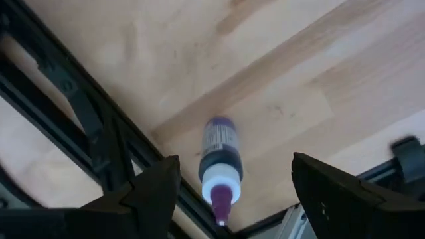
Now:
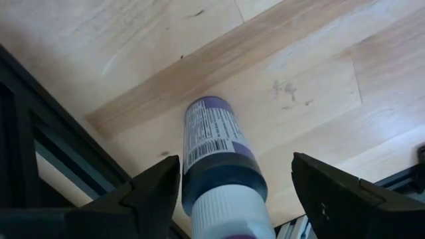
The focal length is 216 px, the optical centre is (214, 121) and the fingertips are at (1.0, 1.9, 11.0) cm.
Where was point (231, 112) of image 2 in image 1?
[230, 126]
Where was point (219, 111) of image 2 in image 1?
[220, 127]
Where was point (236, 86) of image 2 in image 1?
[240, 108]
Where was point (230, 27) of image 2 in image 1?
[234, 72]
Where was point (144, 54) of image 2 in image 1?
[182, 93]
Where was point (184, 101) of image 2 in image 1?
[205, 119]
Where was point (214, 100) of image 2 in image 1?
[220, 119]
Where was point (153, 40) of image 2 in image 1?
[186, 85]
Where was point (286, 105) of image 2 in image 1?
[277, 118]
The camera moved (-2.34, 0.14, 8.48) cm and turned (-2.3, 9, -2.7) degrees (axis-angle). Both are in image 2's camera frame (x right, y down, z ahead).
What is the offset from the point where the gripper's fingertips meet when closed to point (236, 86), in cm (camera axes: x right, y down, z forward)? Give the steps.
Match in image 1: (240, 108)
Lens distortion: small
Corrected for the turn = (240, 108) rotated by (2.3, -9, 2.7) degrees = (207, 100)
Shift in x = 207 - 236 = -29 px
Pixels from centre = 207 - 214 = -7 px
Depth = (focal length × move right - pixels from centre × move ahead) / shift = (216 × (-2.34) - (-7) × 8.48) / (-29) = (-505.44 - (-59.36)) / (-29) = -446.08 / (-29) = 15.4 cm
Right of the camera = (x - centre x) × depth / focal length = (236 - 214) × 15.4 / 216 = 1.6 cm
Down from the camera = (y - centre y) × depth / focal length = (86 - 121) × 15.4 / 216 = -2.5 cm
Offset = (right, down, depth) - fingertips = (1.6, -2.5, 15.4) - (1.0, 1.9, 11.0) = (0.6, -4.4, 4.4) cm
Between the fingers? no
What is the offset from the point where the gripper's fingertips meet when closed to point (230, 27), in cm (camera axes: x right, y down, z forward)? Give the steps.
Match in image 1: (234, 72)
Lens distortion: small
Corrected for the turn = (234, 72) rotated by (2.3, -9, 2.7) degrees = (203, 63)
Shift in y = 63 - 27 = 36 px
Pixels from centre = 63 - 121 = -58 px
Depth = (focal length × move down - pixels from centre × move ahead) / shift = (216 × 0.14 - (-58) × 8.48) / 36 = (30.24 - (-491.84)) / 36 = 522.08 / 36 = 14.5 cm
Right of the camera = (x - centre x) × depth / focal length = (230 - 214) × 14.5 / 216 = 1.1 cm
Down from the camera = (y - centre y) × depth / focal length = (27 - 121) × 14.5 / 216 = -6.3 cm
Offset = (right, down, depth) - fingertips = (1.1, -6.3, 14.5) - (1.0, 1.9, 11.0) = (0.1, -8.2, 3.5) cm
Between the fingers? no
